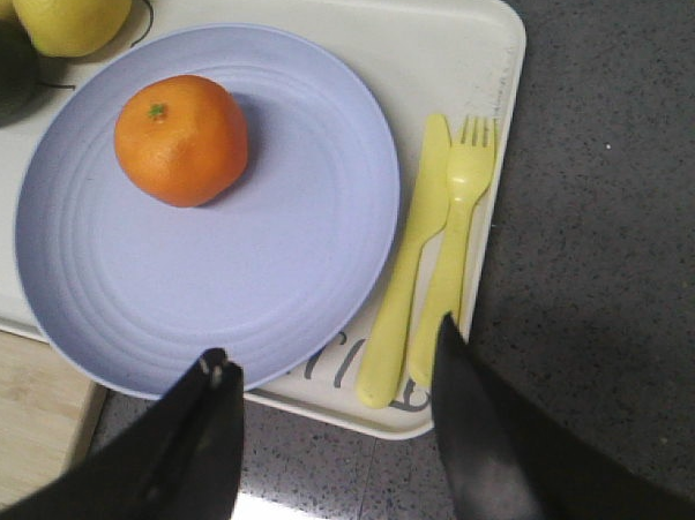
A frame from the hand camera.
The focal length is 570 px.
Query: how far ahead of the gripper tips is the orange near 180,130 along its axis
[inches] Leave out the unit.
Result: 7.6
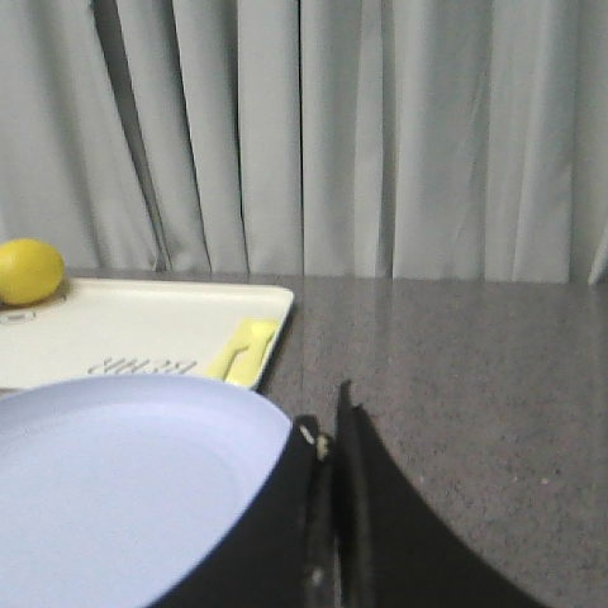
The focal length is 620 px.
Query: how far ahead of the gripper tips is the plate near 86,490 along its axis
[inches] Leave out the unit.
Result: 7.8
